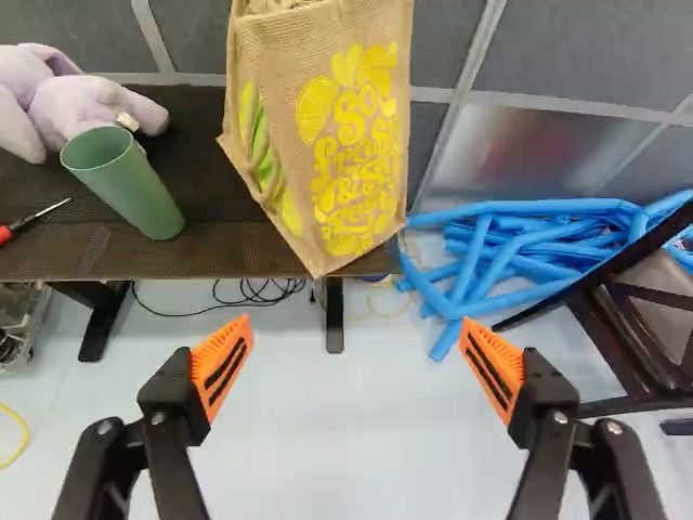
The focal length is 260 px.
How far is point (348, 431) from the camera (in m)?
0.882
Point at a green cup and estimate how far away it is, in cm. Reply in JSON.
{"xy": [130, 190], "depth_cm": 35.7}
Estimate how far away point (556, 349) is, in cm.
108.4
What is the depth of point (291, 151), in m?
0.266
